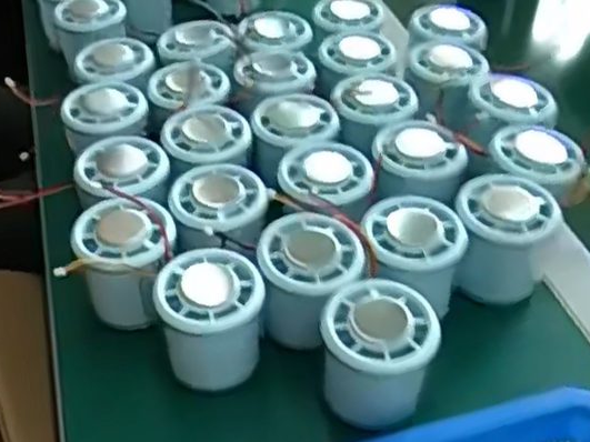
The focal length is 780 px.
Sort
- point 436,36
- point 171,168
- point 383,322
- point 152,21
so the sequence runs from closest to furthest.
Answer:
point 383,322 < point 171,168 < point 436,36 < point 152,21

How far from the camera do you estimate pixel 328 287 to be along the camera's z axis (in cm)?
40.6

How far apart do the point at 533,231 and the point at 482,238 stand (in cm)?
2.8

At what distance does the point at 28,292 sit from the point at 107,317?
0.711 ft

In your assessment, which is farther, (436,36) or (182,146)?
(436,36)

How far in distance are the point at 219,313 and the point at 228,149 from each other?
13.7cm

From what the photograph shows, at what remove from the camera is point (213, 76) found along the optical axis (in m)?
0.550

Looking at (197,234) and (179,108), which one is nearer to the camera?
(197,234)

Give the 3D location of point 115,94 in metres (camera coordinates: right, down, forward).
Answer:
(-0.124, -0.087, 0.536)

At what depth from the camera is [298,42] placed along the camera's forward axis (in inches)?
23.57

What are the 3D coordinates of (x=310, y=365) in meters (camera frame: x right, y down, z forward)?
(0.009, 0.083, 0.448)

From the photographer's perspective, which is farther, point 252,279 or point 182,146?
point 182,146

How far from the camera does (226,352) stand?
40.5cm

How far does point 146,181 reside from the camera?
1.553 feet

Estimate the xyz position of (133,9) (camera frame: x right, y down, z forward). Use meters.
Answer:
(-0.138, -0.181, 0.665)

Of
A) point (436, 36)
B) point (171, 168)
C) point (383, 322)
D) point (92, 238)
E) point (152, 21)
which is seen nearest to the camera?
point (383, 322)

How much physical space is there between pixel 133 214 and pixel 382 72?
22.1 cm

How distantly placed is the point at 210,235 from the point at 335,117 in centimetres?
13.6

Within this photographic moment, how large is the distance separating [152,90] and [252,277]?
0.186 m

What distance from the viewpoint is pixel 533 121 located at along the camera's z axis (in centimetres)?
51.7

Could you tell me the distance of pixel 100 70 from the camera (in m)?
0.559

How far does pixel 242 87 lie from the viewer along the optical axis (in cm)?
54.1

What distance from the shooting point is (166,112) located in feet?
1.754
